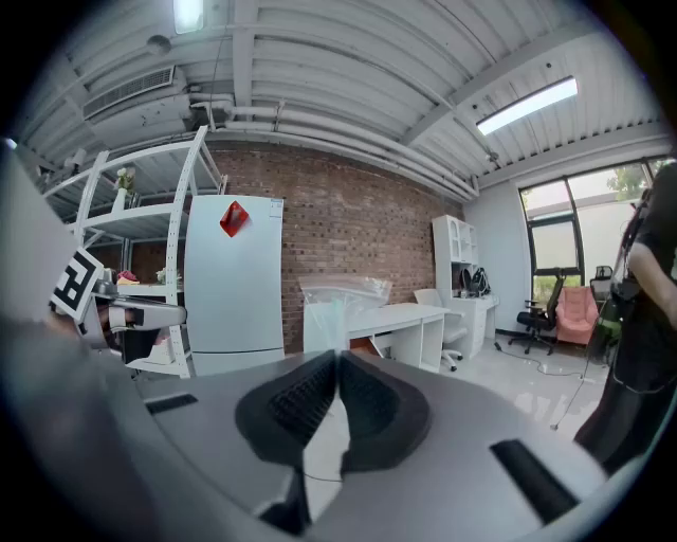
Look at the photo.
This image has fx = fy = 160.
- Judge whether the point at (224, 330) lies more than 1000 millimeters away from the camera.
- Nope.
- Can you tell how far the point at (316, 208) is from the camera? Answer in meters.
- 1.551 meters.
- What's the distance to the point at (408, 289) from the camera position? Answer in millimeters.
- 1999 millimeters.
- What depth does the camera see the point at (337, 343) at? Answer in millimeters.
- 107 millimeters.
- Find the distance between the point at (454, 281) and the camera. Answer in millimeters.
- 2095 millimeters.
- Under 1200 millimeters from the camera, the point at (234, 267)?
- Yep.
